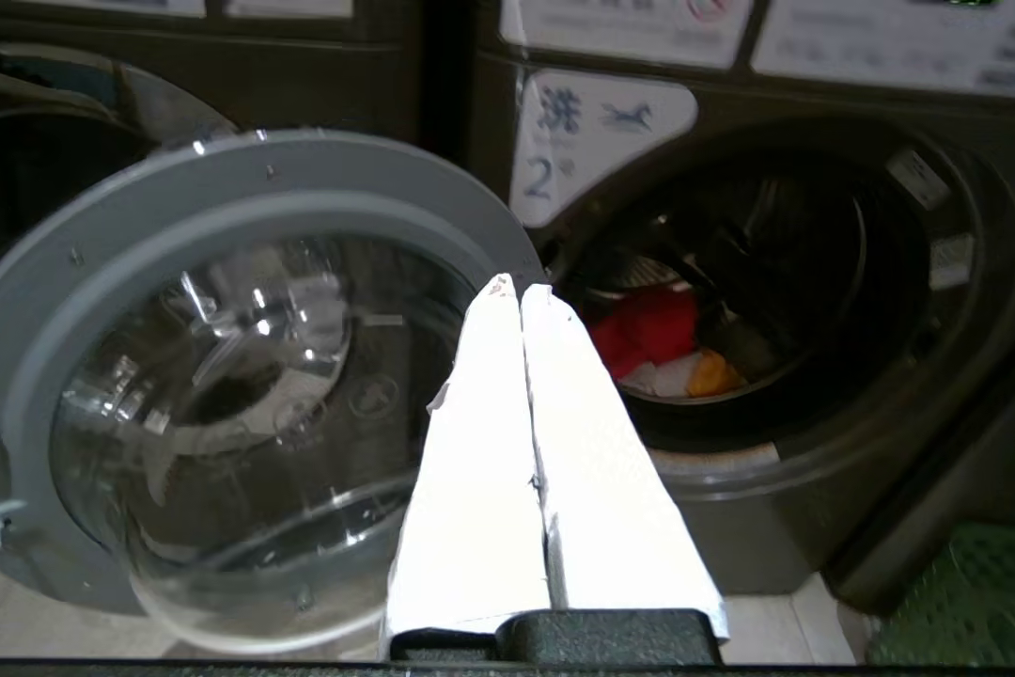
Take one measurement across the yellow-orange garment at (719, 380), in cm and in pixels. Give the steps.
Actual size ≈ 6.6 cm
Opposite edges: (694, 370), (735, 388)
Size in the image = √((735 - 694)² + (388 - 370)²) = 45 px
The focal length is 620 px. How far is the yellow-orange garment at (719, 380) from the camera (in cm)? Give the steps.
Distance = focal length · actual size / size in the image = 620 · 6.6 / 45 = 90.9 cm
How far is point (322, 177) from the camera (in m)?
0.435
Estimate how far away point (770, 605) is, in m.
1.058
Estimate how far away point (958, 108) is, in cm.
52.6
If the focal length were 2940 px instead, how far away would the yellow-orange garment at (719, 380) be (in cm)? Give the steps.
Distance = focal length · actual size / size in the image = 2940 · 6.6 / 45 = 431.2 cm
